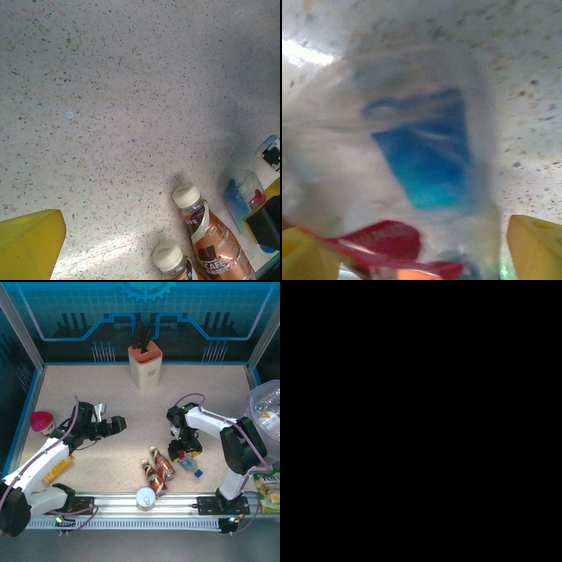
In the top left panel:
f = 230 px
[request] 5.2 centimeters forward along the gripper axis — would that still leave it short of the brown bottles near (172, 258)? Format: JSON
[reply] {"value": true}
